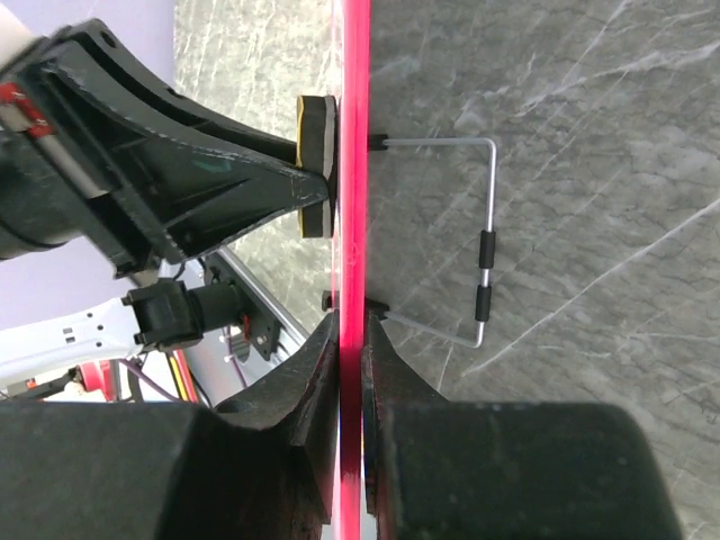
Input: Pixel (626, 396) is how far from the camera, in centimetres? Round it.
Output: 26
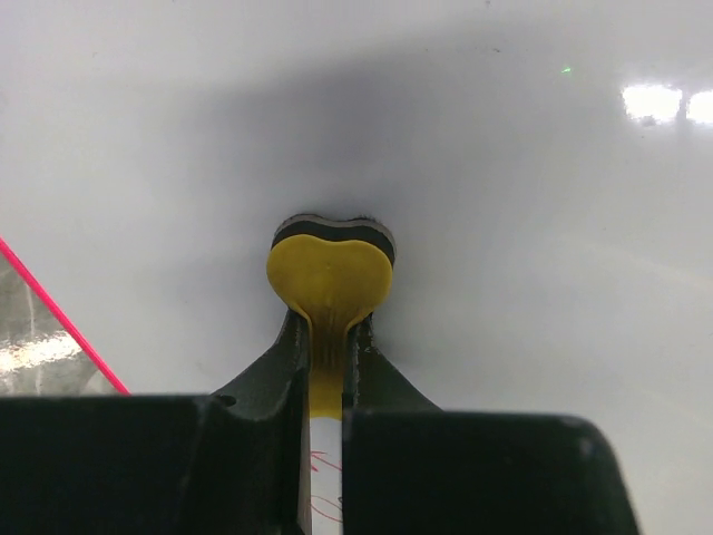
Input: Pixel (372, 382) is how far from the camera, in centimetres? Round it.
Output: 9
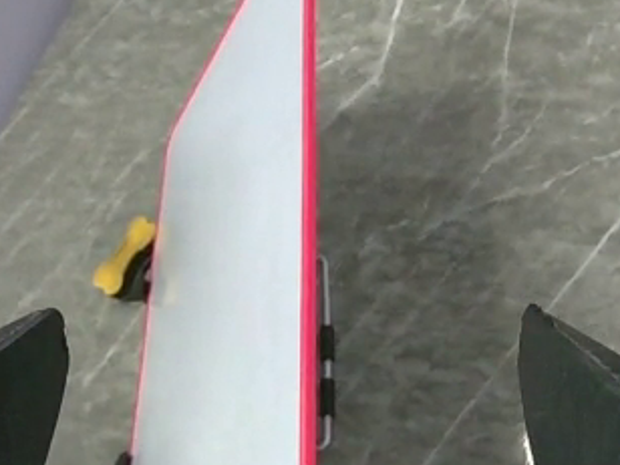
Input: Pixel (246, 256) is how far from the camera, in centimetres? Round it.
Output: 44
